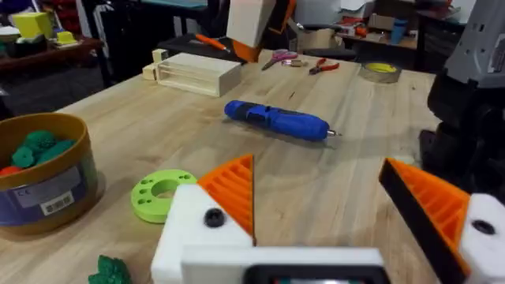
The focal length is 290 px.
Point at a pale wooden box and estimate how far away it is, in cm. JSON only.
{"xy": [203, 75], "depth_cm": 68.6}
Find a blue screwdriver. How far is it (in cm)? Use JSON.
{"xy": [297, 125], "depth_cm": 50.9}
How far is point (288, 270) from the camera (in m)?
0.097
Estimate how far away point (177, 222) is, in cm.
12.9
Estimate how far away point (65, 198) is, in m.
0.331
